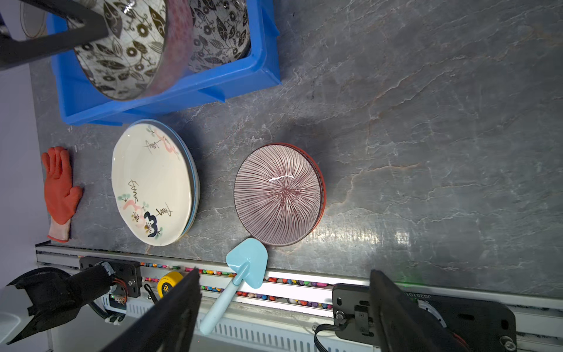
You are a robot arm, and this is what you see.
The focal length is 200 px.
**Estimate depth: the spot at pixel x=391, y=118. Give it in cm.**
roughly 25.1 cm

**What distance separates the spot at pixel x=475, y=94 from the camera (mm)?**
roughly 223 mm

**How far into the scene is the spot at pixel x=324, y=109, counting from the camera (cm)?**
roughly 27.8 cm

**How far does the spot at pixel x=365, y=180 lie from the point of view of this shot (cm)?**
roughly 26.6 cm

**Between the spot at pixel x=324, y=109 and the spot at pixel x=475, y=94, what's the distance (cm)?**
roughly 16.7 cm

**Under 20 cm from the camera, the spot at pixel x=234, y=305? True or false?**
false

